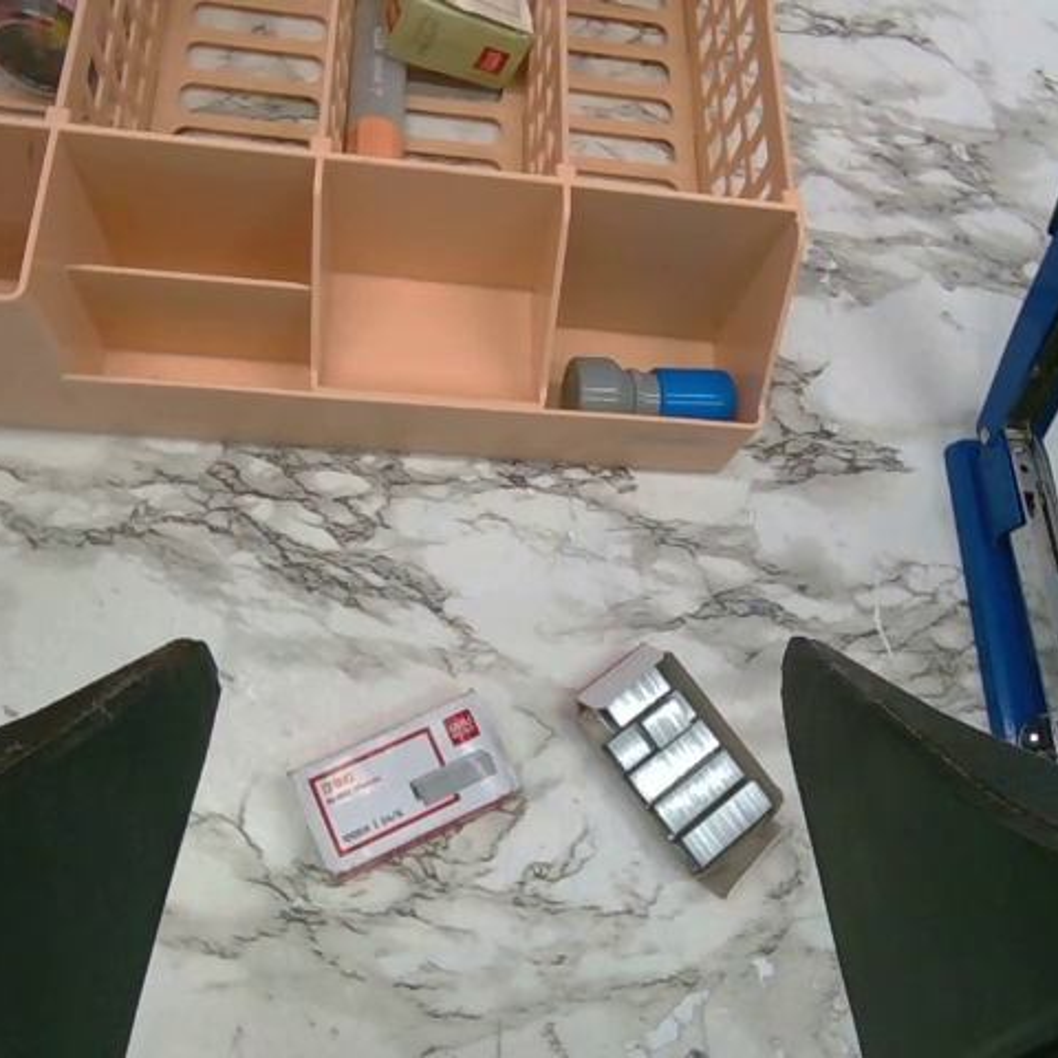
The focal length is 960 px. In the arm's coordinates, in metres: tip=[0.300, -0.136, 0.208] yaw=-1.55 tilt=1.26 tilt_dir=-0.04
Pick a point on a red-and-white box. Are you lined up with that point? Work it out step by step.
Red-and-white box: at (406, 783)
Spot straight below the gripper: (418, 798)
Gap right in the image ≈ -0.004 m
Gap up in the image ≈ 0.005 m
Image right, in the arm's axes = (cos(yaw), sin(yaw)) = (cos(-1.55), sin(-1.55)) = (0.021, -1.000)
Image up, in the arm's axes = (-sin(yaw), cos(yaw)) = (1.000, 0.021)
Move = gap right × image right + gap up × image up = -0.004 × (0.021, -1.000) + 0.005 × (1.000, 0.021) = (0.005, 0.004) m
Goal = tip + move = (0.300, -0.136) + (0.005, 0.004) = (0.305, -0.132) m
Distance to move = √(0.005² + 0.004²) = 0.006 m
Lined up (within 0.02 m)? 0.006 < 0.02, so yes
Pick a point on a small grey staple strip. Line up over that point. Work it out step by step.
Small grey staple strip: at (466, 770)
Spot straight below the gripper: (418, 798)
Gap right in the image ≈ 0.015 m
Gap up in the image ≈ 0.010 m
Image right, in the arm's axes = (cos(yaw), sin(yaw)) = (cos(-1.55), sin(-1.55)) = (0.021, -1.000)
Image up, in the arm's axes = (-sin(yaw), cos(yaw)) = (1.000, 0.021)
Move = gap right × image right + gap up × image up = 0.015 × (0.021, -1.000) + 0.010 × (1.000, 0.021) = (0.010, -0.015) m
Goal = tip + move = (0.300, -0.136) + (0.010, -0.015) = (0.310, -0.151) m
Distance to move = √(0.010² + (-0.015)²) = 0.018 m
Lined up before moving (within 0.02 m)? 0.018 < 0.02, so yes
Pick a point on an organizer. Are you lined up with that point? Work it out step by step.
Organizer: at (536, 254)
Spot straight below the gripper: (418, 798)
Gap right in the image ≈ 0.033 m
Gap up in the image ≈ 0.189 m
Image right, in the arm's axes = (cos(yaw), sin(yaw)) = (cos(-1.55), sin(-1.55)) = (0.021, -1.000)
Image up, in the arm's axes = (-sin(yaw), cos(yaw)) = (1.000, 0.021)
Move = gap right × image right + gap up × image up = 0.033 × (0.021, -1.000) + 0.189 × (1.000, 0.021) = (0.190, -0.029) m
Goal = tip + move = (0.300, -0.136) + (0.190, -0.029) = (0.490, -0.165) m
Distance to move = √(0.190² + (-0.029)²) = 0.192 m
Lined up (within 0.02 m)? 0.192 ≥ 0.02, so no
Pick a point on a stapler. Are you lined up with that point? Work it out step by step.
Stapler: at (1043, 682)
Spot straight below the gripper: (418, 798)
Gap right in the image ≈ 0.237 m
Gap up in the image ≈ 0.046 m
Image right, in the arm's axes = (cos(yaw), sin(yaw)) = (cos(-1.55), sin(-1.55)) = (0.021, -1.000)
Image up, in the arm's axes = (-sin(yaw), cos(yaw)) = (1.000, 0.021)
Move = gap right × image right + gap up × image up = 0.237 × (0.021, -1.000) + 0.046 × (1.000, 0.021) = (0.051, -0.236) m
Goal = tip + move = (0.300, -0.136) + (0.051, -0.236) = (0.351, -0.372) m
Distance to move = √(0.051² + (-0.236)²) = 0.241 m
Lined up (within 0.02 m)? 0.241 ≥ 0.02, so no
